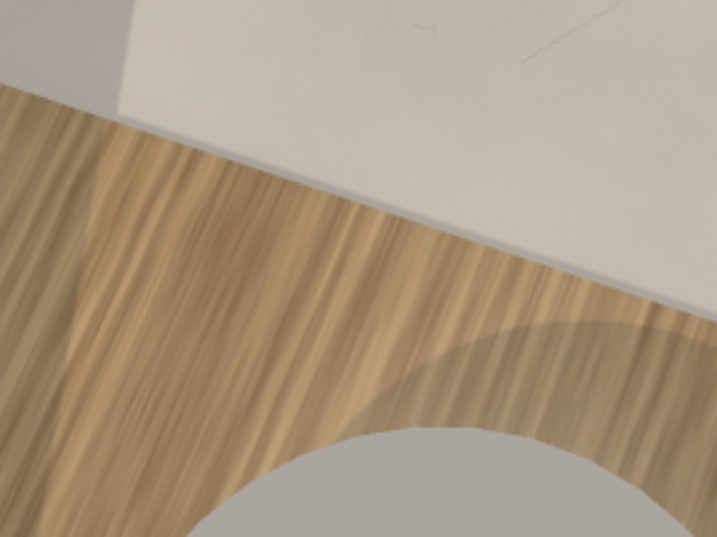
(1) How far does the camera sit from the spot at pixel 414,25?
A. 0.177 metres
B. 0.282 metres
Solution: B
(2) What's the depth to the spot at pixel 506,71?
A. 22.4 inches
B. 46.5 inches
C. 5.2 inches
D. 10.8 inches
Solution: D
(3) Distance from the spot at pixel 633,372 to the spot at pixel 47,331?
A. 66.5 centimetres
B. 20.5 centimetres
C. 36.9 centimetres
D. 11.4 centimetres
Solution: D
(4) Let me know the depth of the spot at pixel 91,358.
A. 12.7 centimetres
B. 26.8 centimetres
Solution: B
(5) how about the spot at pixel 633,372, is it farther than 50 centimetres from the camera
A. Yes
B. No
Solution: B
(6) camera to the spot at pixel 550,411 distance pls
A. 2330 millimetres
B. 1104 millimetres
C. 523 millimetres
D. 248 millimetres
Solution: D
